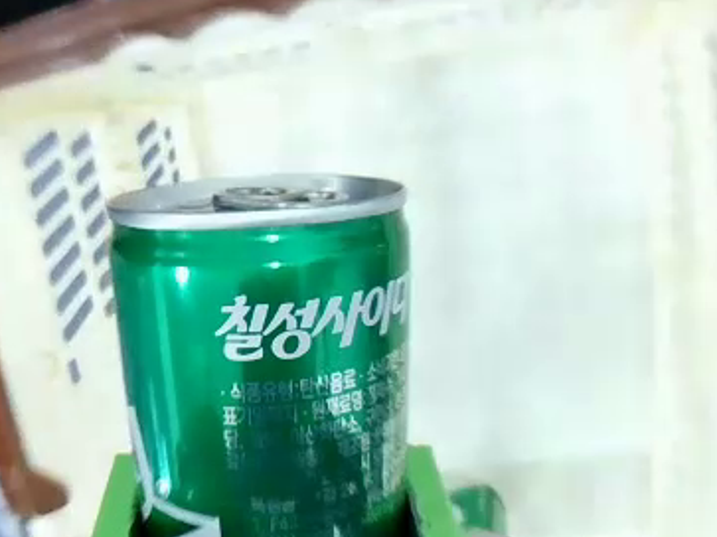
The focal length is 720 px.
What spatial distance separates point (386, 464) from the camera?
116mm

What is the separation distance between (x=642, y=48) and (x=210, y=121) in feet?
0.74

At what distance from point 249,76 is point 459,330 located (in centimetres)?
17.5

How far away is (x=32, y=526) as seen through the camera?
227 millimetres

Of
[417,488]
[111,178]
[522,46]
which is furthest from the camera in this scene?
[522,46]

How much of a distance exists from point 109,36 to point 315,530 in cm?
13.1

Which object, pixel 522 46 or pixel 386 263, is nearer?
pixel 386 263

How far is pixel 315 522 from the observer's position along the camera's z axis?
10.9 centimetres

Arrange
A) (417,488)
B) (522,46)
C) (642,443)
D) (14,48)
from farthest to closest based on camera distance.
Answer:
1. (642,443)
2. (522,46)
3. (14,48)
4. (417,488)

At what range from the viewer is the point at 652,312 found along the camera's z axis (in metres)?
0.35

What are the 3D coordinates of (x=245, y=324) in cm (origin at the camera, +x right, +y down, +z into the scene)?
(-1.6, 0.8, 10.0)

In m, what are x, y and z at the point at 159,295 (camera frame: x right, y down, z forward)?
(-0.029, 0.004, 0.102)

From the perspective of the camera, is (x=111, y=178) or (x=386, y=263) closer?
(x=386, y=263)

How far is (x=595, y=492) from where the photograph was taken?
0.38 metres

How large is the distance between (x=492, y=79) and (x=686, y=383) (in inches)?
6.70

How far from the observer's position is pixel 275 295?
10.0cm

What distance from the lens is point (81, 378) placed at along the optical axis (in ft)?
0.85

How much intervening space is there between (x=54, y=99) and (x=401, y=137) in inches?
6.96

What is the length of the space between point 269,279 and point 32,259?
0.17m

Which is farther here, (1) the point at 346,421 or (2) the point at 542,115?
(2) the point at 542,115

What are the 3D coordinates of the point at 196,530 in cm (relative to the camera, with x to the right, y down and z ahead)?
(-2.6, 4.3, 10.9)

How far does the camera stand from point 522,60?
33.8 centimetres

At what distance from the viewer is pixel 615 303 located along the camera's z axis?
35.7 centimetres
